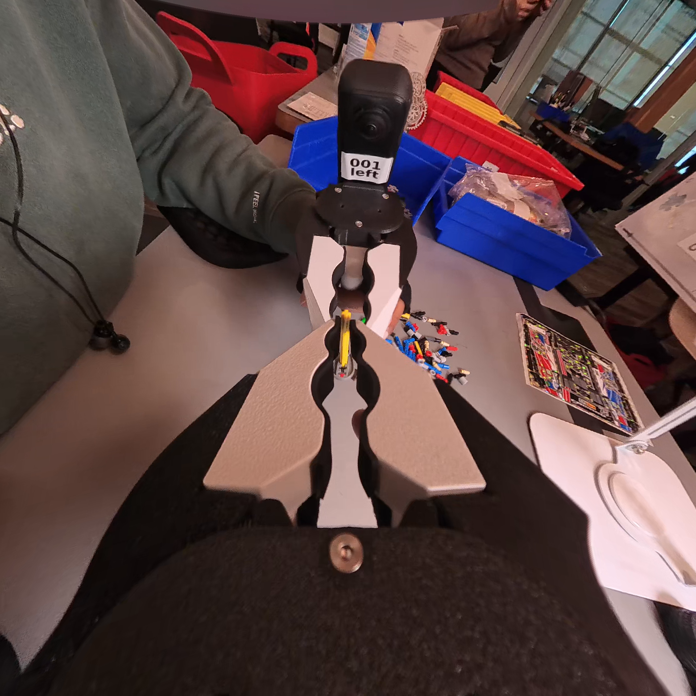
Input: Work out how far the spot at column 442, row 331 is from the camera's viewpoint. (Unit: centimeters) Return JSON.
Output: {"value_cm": 39.6}
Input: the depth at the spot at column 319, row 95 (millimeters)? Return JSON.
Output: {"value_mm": 779}
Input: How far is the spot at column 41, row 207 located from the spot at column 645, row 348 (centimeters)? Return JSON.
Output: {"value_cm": 233.4}
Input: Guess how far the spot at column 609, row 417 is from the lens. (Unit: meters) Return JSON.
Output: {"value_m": 0.414}
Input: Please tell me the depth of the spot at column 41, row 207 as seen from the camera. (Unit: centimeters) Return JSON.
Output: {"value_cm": 17.8}
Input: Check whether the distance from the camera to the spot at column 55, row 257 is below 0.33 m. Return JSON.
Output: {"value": true}
